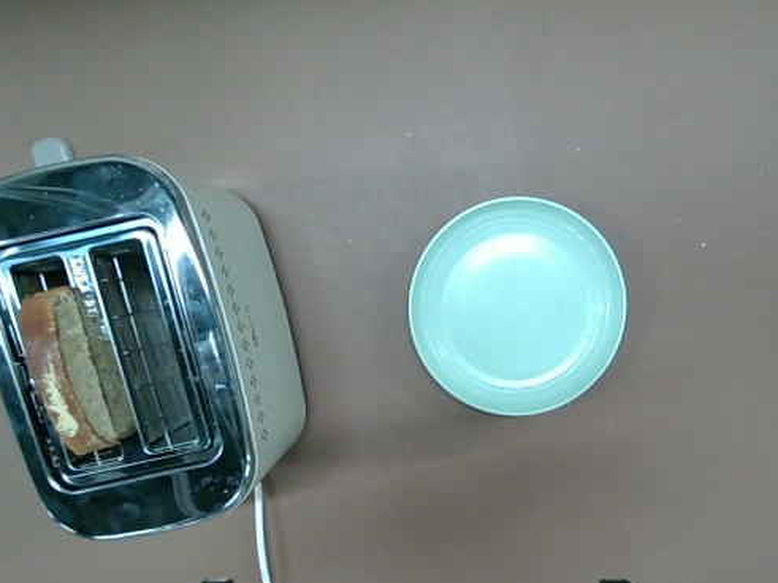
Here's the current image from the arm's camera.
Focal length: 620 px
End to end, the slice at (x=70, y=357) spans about 0.101 m.
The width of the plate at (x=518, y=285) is 0.200 m.
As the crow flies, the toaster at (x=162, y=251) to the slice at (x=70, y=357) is 0.084 m.
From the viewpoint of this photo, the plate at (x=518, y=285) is 0.572 m away.
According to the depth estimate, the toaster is 0.389 m from the camera.
